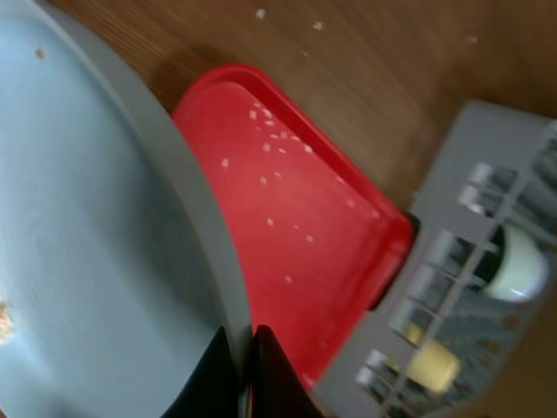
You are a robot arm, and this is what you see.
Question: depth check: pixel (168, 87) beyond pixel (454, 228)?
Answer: no

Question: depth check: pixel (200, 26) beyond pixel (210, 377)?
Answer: yes

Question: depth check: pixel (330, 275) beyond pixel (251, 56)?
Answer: yes

